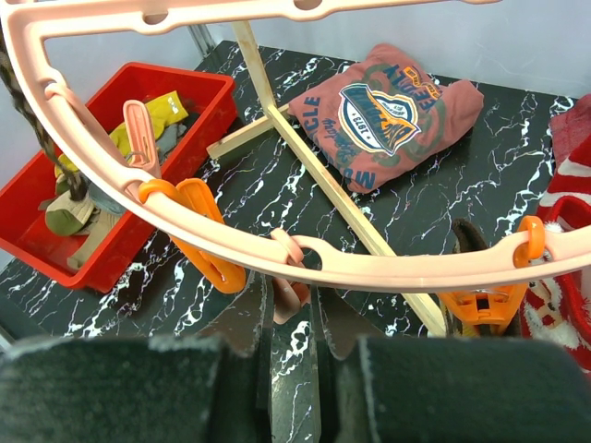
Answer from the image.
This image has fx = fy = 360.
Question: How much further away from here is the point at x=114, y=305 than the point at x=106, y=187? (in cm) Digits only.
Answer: 42.3

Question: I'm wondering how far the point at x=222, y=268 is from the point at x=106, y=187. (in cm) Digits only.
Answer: 5.6

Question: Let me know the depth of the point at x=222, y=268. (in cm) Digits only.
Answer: 15.6

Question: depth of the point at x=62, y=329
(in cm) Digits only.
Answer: 54.4

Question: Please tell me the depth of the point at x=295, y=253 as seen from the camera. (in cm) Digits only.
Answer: 10.4

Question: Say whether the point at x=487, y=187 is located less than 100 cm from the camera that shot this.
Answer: Yes

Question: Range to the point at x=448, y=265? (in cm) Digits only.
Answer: 9.6

